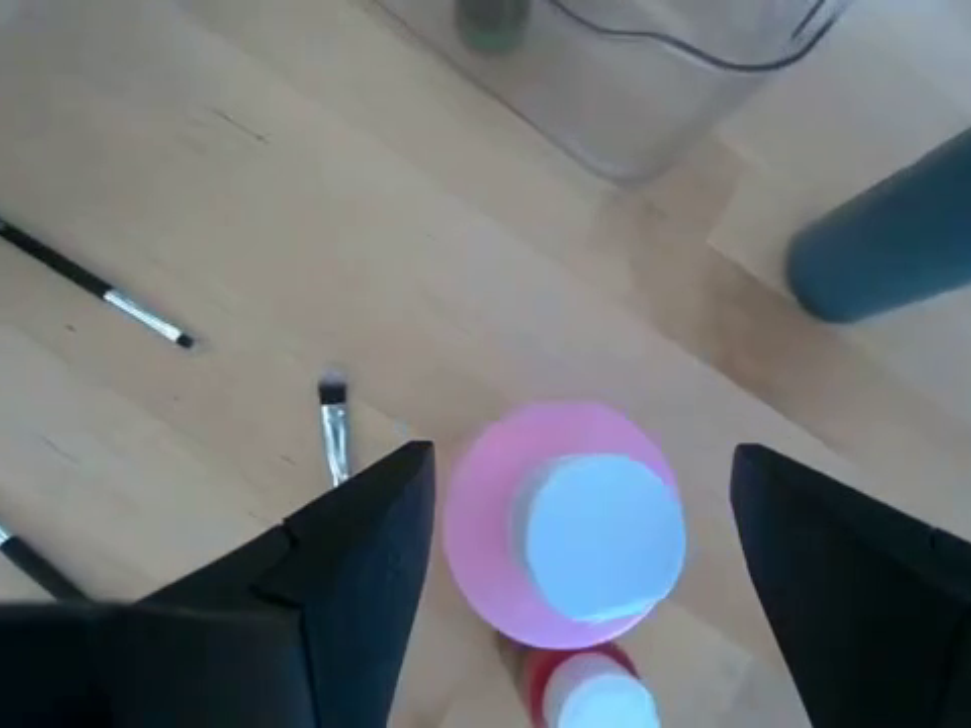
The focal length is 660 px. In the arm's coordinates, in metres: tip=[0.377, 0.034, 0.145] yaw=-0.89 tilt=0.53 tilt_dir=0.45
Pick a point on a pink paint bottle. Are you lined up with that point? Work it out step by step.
Pink paint bottle: pixel (573, 522)
Going straight down, the gripper lands at: (592, 470)
Gap right in the picture ≈ -0.004 m
Gap up in the picture ≈ -0.008 m
Picture right, in the arm's axes = (cos(yaw), sin(yaw)) = (cos(-0.89), sin(-0.89)) = (0.629, -0.777)
Picture up, in the arm's axes = (-sin(yaw), cos(yaw)) = (0.777, 0.629)
Move = gap right × picture right + gap up × picture up = -0.004 × (0.629, -0.777) + (-0.008) × (0.777, 0.629) = (-0.009, -0.002) m
Target = tip + move = (0.377, 0.034) + (-0.009, -0.002) = (0.368, 0.032) m
Length of the move = √((-0.009)² + (-0.002)²) = 0.009 m
Lined up (within 0.02 m)? 0.009 < 0.02, so yes
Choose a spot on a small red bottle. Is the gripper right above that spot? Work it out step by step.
Small red bottle: pixel (585, 696)
Going straight down, the gripper lands at: (592, 470)
Gap right in the picture ≈ 0.012 m
Gap up in the picture ≈ -0.056 m
Picture right, in the arm's axes = (cos(yaw), sin(yaw)) = (cos(-0.89), sin(-0.89)) = (0.629, -0.777)
Picture up, in the arm's axes = (-sin(yaw), cos(yaw)) = (0.777, 0.629)
Move = gap right × picture right + gap up × picture up = 0.012 × (0.629, -0.777) + (-0.056) × (0.777, 0.629) = (-0.036, -0.045) m
Target = tip + move = (0.377, 0.034) + (-0.036, -0.045) = (0.341, -0.011) m
Length of the move = √((-0.036)² + (-0.045)²) = 0.058 m
Lined up (within 0.02 m)? 0.058 ≥ 0.02, so no
